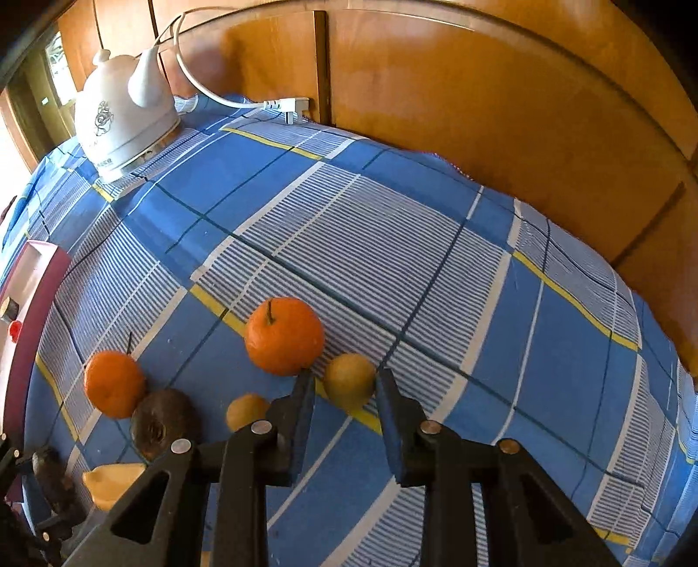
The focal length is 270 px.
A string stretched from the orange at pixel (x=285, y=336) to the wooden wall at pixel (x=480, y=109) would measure 248 mm.
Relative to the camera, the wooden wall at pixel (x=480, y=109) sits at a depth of 171 mm.
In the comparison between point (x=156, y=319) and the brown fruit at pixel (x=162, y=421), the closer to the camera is the brown fruit at pixel (x=162, y=421).
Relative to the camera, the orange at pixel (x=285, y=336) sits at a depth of 117 mm.
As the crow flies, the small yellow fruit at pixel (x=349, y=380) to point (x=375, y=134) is 266 mm.
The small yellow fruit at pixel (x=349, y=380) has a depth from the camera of 121 mm.
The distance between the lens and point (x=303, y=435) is 87 mm.
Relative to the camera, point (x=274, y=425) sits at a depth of 78 mm.
